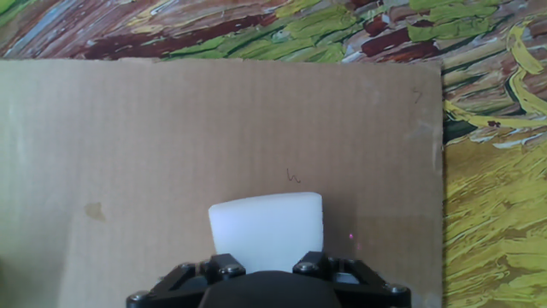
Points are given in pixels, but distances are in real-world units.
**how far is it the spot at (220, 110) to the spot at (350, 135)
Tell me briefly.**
Close to 9.3 centimetres.

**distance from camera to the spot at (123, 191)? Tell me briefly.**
I'd estimate 26.8 centimetres.

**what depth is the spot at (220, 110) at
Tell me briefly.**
Roughly 27.0 centimetres from the viewpoint.

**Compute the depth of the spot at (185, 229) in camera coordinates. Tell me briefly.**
I'd estimate 26.8 centimetres.

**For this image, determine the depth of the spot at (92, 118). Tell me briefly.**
The depth is 26.9 centimetres.

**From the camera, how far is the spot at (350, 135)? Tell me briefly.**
The camera is 27.1 centimetres from the spot at (350, 135).

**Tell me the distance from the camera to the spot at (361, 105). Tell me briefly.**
It's 27.1 centimetres away.

